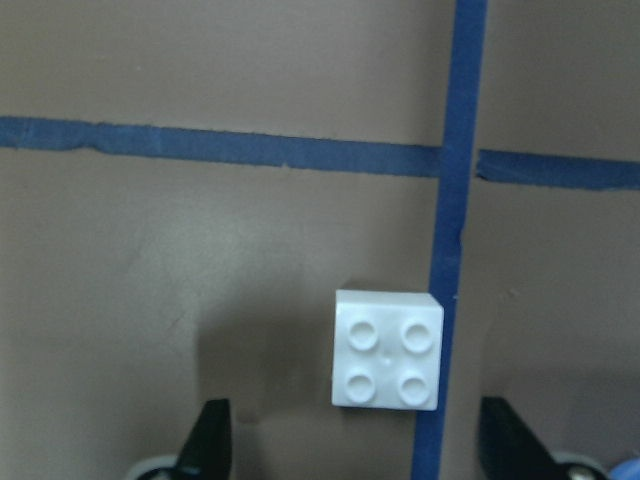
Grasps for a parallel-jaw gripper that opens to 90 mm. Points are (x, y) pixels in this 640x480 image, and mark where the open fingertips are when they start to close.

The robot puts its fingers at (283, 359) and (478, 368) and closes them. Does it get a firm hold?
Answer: Yes

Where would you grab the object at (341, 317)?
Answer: [[300, 339], [464, 344]]

